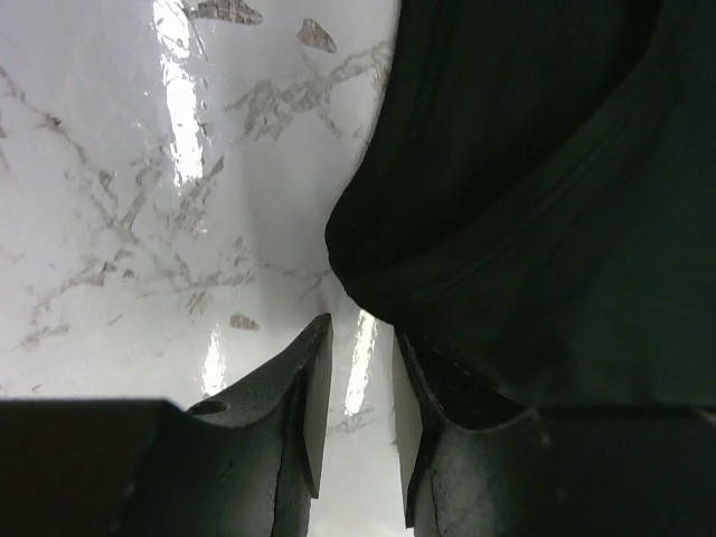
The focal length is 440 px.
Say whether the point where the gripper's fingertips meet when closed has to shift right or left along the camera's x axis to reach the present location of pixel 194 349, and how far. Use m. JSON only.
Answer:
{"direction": "left", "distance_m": 0.057}

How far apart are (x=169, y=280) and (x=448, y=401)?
0.093 metres

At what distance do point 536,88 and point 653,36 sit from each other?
0.095 ft

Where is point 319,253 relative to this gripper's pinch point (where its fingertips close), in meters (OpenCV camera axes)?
(-0.012, -0.024, -0.013)

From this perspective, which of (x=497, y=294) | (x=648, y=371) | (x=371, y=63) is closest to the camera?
(x=371, y=63)

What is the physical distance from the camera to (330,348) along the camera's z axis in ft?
0.466

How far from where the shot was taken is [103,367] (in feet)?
0.487

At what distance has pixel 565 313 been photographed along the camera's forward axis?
166 mm

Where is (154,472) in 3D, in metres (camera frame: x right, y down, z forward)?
(-0.017, 0.016, 0.034)

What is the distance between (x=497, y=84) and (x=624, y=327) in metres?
0.118

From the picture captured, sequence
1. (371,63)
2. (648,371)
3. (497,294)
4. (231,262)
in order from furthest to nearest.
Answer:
(648,371) → (497,294) → (231,262) → (371,63)

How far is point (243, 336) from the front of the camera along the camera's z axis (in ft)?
0.495

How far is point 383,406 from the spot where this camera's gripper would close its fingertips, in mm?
57

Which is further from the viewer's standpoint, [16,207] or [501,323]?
[501,323]

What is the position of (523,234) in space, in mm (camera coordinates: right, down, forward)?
(52, -12, 142)

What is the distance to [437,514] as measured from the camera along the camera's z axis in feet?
0.224

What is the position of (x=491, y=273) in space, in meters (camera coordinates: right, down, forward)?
(0.044, 0.001, 0.151)

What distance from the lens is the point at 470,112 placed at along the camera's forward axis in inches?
4.55

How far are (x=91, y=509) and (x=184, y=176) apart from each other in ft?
0.323

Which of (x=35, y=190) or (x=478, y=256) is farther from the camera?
(x=478, y=256)

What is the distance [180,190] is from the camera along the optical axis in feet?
0.382

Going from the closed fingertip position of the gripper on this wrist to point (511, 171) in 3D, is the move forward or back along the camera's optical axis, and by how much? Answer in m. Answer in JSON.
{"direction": "back", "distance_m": 0.021}

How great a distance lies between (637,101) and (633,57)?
0.013 metres

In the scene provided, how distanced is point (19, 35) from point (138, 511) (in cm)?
10.5

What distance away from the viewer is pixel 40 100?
0.098 m

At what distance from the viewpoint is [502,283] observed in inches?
6.04
